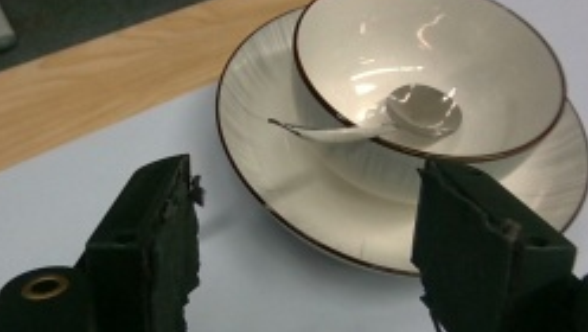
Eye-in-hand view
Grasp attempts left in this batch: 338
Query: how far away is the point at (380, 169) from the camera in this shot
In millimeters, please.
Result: Roughly 201 millimetres
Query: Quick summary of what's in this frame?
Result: A bowl with a spoon in it sits on a plate on a pale surface, with two dark gripper jaws in the foreground.
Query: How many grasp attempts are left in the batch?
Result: There are 338 grasp attempts left.
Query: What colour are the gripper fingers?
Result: They're black.
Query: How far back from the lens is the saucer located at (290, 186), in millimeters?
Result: Roughly 250 millimetres
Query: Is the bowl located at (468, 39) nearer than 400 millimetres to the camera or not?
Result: Yes
